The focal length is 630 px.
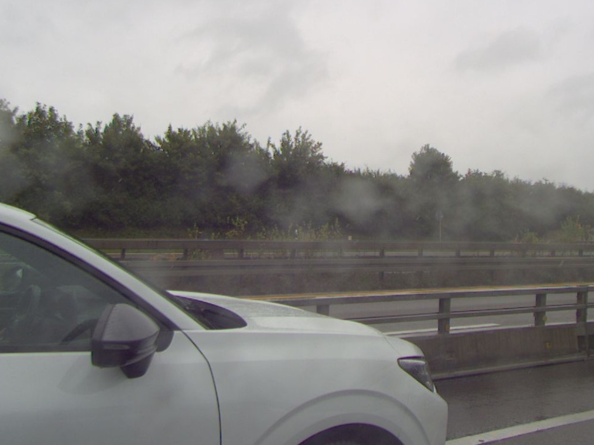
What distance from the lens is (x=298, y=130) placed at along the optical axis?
46.4 m

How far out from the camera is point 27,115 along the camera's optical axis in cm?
3699

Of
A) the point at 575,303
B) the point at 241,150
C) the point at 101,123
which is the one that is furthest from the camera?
the point at 241,150

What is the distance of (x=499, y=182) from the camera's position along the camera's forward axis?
56.1 meters

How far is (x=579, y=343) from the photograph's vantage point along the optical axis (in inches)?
292

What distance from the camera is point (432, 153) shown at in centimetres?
5232

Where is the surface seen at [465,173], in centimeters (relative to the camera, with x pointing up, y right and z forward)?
(408, 1444, 5418)

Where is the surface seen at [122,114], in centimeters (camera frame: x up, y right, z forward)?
(655, -1104, 3917)

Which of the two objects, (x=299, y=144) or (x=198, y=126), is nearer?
(x=198, y=126)

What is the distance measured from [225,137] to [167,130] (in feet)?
13.2

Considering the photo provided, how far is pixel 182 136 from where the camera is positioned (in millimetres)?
40517

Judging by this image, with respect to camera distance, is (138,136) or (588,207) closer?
(138,136)

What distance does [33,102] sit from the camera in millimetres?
35599

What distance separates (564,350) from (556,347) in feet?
2.78

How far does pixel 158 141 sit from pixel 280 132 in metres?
9.89

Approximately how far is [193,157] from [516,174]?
35.6 meters

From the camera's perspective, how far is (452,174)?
52174 mm

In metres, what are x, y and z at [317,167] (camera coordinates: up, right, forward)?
(3.83, 1.46, 44.84)

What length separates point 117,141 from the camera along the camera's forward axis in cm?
3759

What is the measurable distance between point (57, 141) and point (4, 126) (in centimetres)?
298

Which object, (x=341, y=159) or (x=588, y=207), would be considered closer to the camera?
(x=341, y=159)

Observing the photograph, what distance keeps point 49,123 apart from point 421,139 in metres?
30.5

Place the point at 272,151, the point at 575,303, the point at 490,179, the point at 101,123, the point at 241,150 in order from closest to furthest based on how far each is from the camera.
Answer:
the point at 575,303, the point at 101,123, the point at 241,150, the point at 272,151, the point at 490,179
